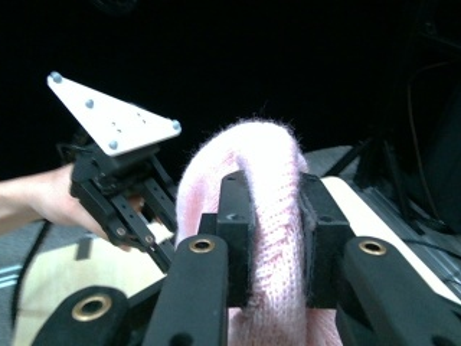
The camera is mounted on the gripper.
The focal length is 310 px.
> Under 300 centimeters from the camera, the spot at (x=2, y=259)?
yes
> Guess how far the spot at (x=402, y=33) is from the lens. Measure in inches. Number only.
46.1
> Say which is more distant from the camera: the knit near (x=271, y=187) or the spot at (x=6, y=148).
spot at (x=6, y=148)
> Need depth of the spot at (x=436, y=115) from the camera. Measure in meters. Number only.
1.251
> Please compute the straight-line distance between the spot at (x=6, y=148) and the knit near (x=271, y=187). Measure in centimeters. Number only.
124.5
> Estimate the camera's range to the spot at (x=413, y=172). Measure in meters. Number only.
1.432
